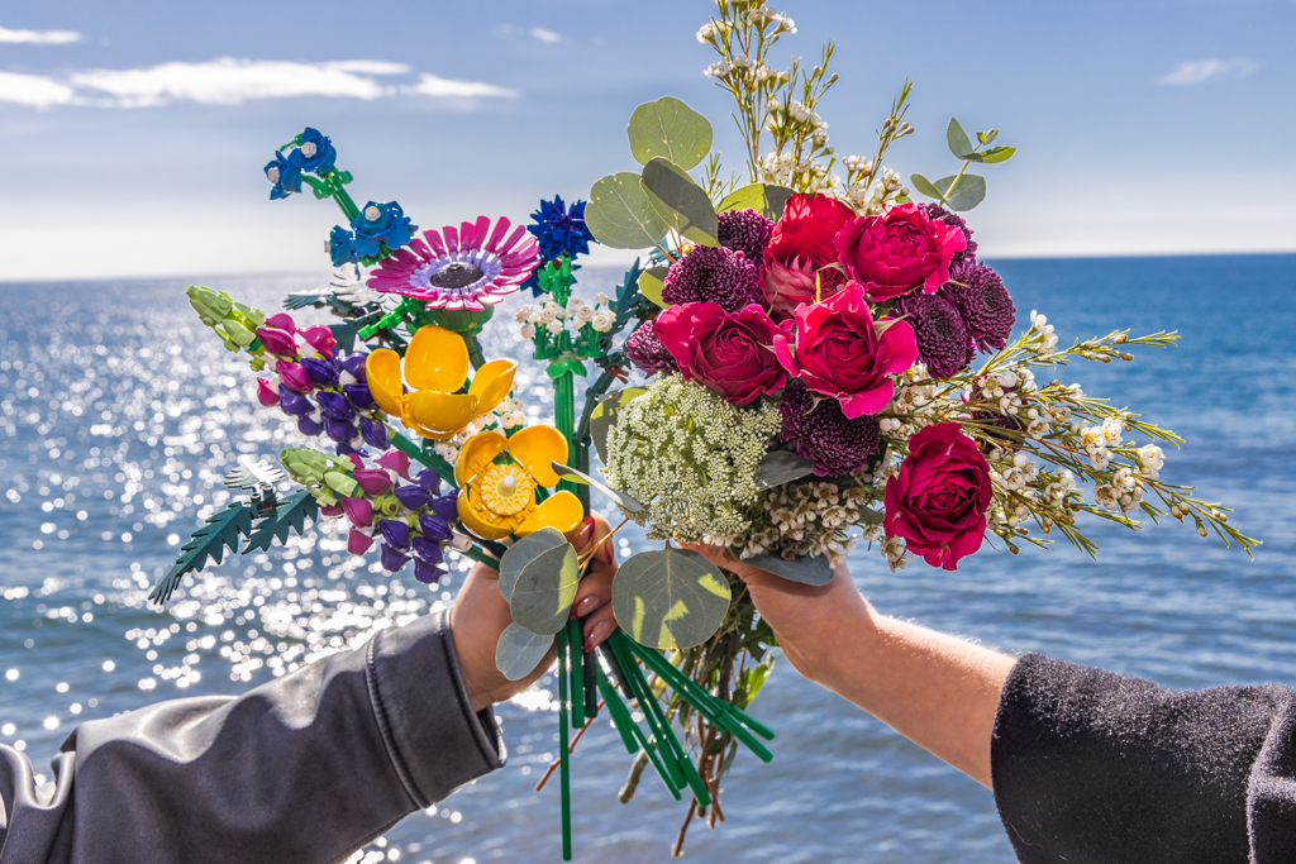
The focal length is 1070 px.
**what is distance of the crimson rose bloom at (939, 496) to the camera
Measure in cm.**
48.7

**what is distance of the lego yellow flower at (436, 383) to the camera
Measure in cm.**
58.1

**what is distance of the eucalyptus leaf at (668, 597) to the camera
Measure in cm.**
53.4

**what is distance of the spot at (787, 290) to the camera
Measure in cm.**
51.6

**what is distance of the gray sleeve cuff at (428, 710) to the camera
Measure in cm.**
59.4

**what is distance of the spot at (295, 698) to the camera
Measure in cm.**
59.3

